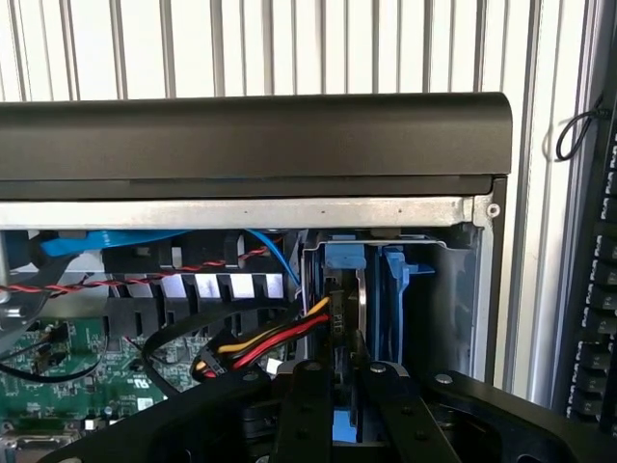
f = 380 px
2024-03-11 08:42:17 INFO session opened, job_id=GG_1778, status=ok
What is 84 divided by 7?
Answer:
12
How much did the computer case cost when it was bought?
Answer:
Can't tell from the photo.
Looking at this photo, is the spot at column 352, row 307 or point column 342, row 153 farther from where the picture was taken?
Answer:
spot at column 352, row 307
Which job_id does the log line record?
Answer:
GG_1778
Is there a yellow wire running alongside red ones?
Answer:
Yes, a yellow wire runs next to red wires.
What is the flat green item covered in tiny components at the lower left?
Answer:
A circuit board.
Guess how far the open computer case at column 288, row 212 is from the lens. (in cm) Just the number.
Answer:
14.1
